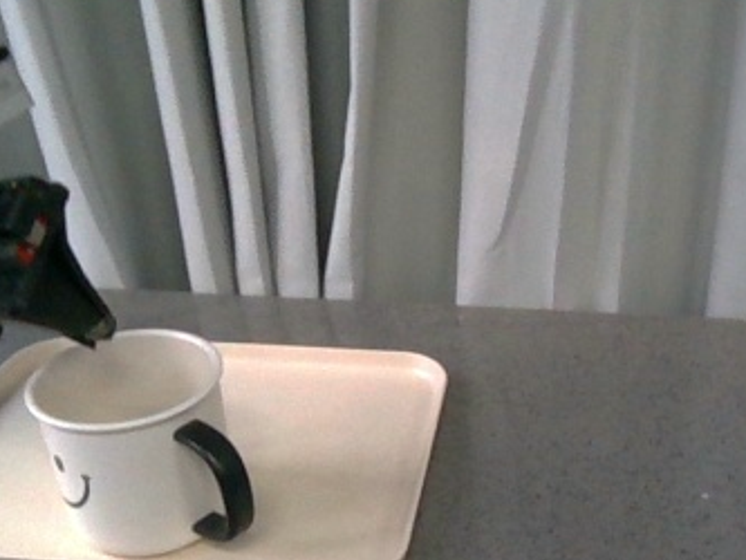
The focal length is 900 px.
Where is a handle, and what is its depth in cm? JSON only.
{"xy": [196, 435], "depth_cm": 42.4}
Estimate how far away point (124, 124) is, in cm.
69.4
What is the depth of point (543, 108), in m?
0.59
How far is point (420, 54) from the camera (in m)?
0.61
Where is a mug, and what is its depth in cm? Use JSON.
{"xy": [151, 476], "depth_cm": 43.0}
